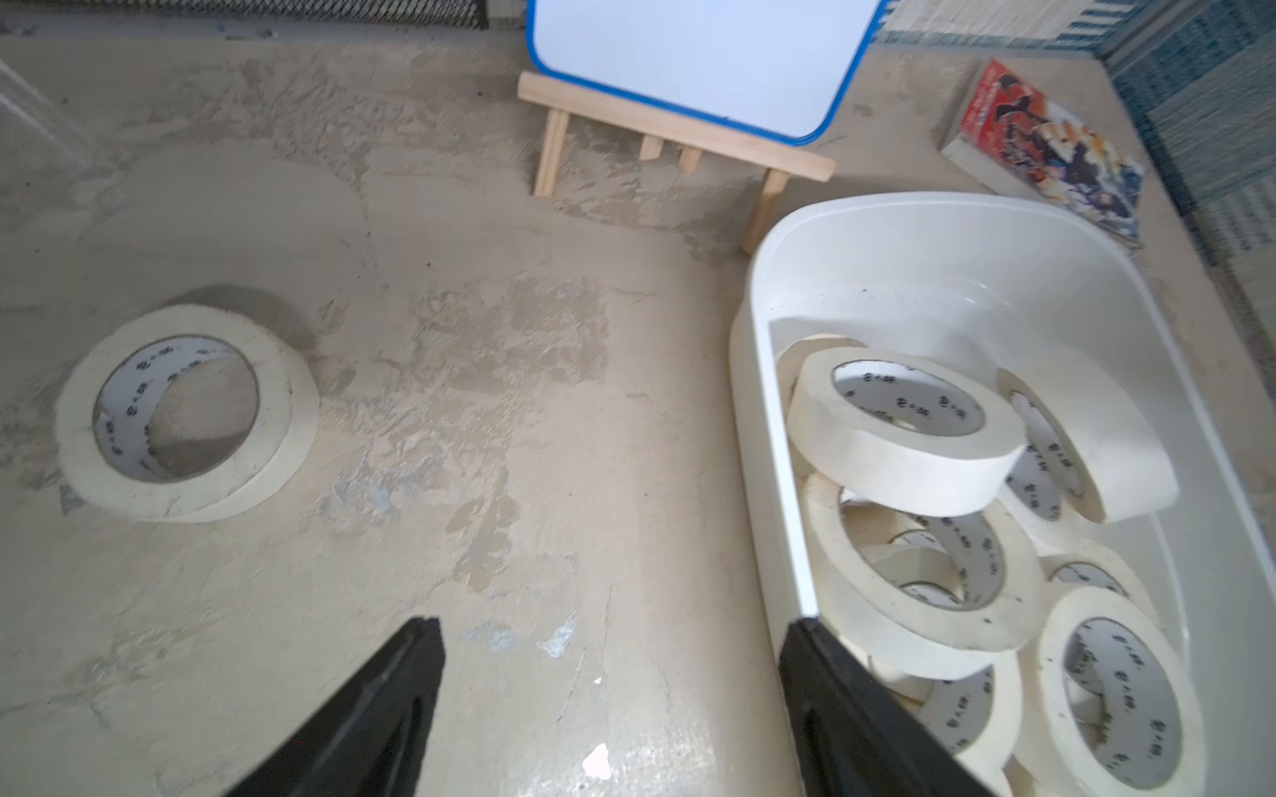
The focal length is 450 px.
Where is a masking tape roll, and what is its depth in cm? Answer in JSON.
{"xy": [937, 643], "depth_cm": 19.8}
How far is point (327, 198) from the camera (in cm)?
32.7
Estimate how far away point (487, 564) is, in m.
0.285
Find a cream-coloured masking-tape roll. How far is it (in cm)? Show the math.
Position in the image: (117, 383)
Edge pixels: (183, 521), (190, 305)
Apparent size = sqrt((190 - 183)**2 + (521 - 305)**2) = 216 px
Actual size ~ 11.4 cm
Depth = focal length * actual size / apparent size = 450 * 11.4 / 216 = 23.8 cm
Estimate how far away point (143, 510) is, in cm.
23.1
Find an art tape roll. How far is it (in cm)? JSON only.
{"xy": [919, 413], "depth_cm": 29.3}
